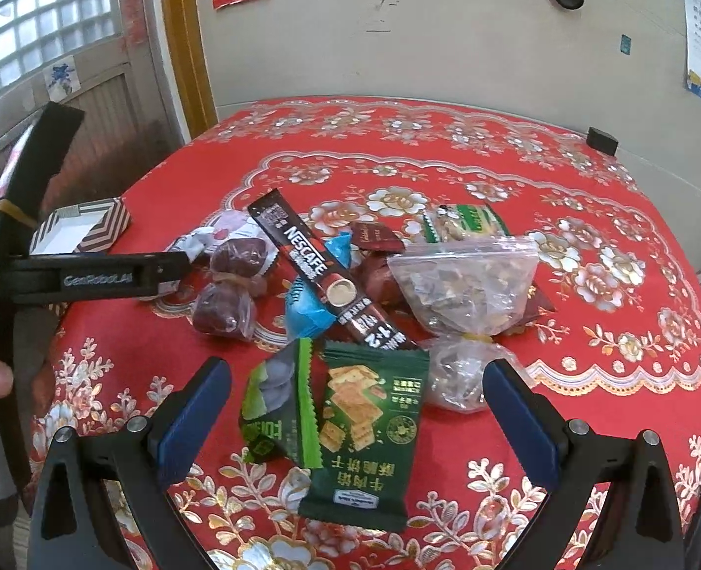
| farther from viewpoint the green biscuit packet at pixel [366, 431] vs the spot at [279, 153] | spot at [279, 153] |
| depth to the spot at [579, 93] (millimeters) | 417 |
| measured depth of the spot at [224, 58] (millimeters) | 568 |
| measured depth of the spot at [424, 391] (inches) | 5.5 |
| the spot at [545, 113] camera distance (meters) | 0.486 |
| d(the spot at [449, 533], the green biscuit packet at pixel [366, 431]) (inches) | 2.9 |
